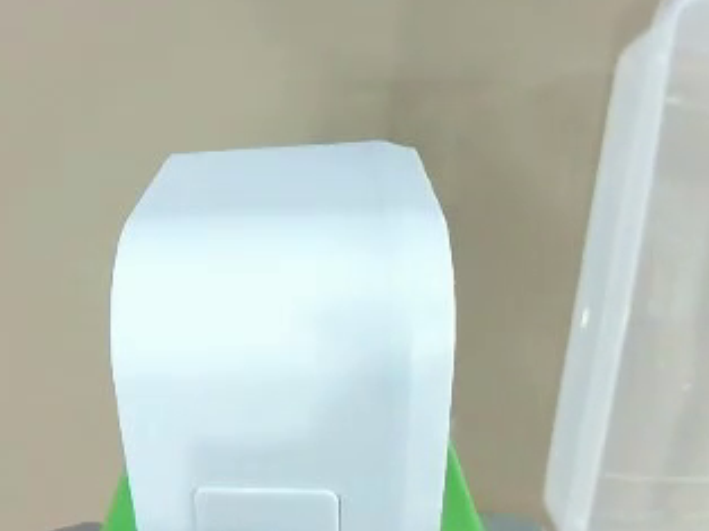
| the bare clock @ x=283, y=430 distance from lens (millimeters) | 105 |
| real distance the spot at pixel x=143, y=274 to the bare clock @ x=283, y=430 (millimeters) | 27 |
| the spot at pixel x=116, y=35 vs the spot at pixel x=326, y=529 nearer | spot at pixel x=326, y=529 |
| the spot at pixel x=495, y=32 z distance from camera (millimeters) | 463 |
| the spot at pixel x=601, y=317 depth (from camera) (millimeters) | 387 |
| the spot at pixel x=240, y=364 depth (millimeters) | 102 |
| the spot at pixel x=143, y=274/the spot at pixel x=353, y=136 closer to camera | spot at pixel x=143, y=274 |
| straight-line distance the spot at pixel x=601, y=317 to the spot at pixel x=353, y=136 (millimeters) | 170 |
